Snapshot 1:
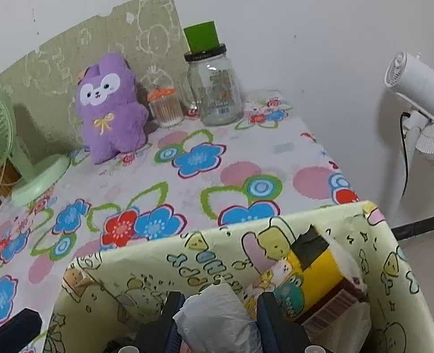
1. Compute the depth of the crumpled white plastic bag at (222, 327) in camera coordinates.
92 millimeters
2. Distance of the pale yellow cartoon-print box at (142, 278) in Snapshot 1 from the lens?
160 millimeters
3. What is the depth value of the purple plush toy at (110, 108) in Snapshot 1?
480 millimeters
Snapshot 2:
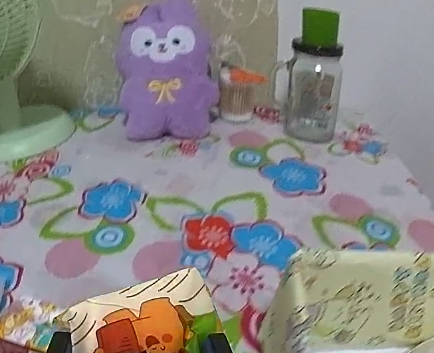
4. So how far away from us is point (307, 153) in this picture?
561 millimeters
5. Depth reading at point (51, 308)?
281 millimeters
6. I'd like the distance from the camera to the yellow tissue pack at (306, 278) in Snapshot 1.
110 millimeters
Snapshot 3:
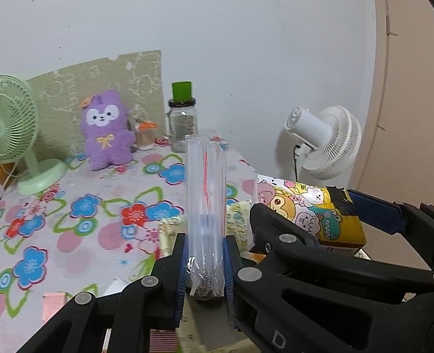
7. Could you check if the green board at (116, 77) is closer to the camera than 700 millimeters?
Yes
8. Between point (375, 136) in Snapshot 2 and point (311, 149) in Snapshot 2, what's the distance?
137 millimeters
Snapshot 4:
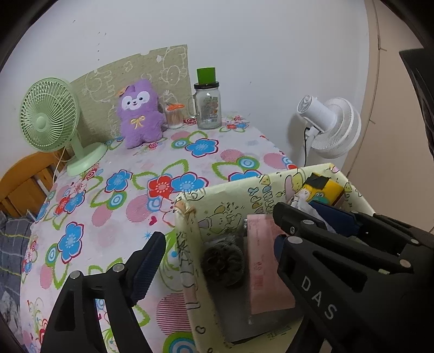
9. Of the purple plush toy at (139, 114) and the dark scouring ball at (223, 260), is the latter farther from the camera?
No
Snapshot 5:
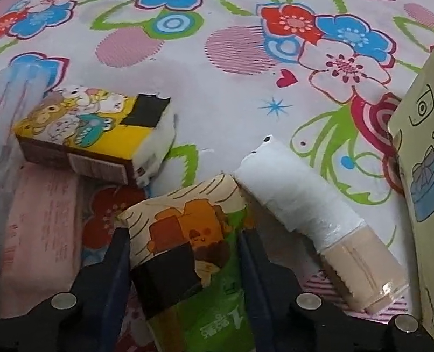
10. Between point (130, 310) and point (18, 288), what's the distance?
52 millimeters
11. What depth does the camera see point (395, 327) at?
69 millimeters
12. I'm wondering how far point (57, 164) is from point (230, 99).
107 millimeters
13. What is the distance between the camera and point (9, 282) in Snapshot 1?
303 millimeters
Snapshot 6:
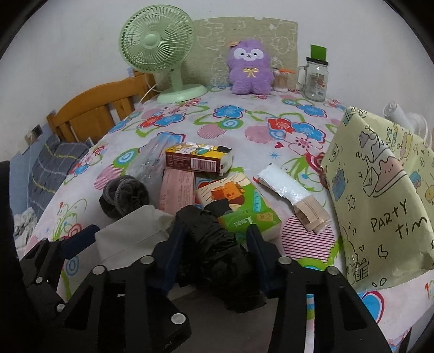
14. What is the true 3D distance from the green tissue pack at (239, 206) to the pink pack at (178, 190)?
75 millimeters
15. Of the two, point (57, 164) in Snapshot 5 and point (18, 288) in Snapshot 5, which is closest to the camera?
Point (18, 288) in Snapshot 5
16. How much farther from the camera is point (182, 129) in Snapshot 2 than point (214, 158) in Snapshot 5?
395 millimeters
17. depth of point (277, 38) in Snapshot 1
539 millimeters
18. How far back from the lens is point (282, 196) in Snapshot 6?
160 millimeters
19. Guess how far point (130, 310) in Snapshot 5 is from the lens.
128 millimeters
